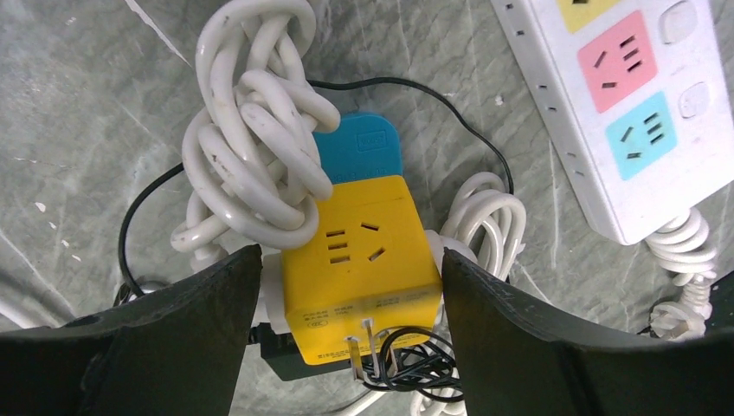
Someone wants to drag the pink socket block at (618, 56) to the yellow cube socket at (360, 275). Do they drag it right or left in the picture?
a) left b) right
a) left
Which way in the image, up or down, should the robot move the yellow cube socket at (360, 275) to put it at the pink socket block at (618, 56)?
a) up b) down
a) up
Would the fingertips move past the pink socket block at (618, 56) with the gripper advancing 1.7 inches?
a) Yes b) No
b) No
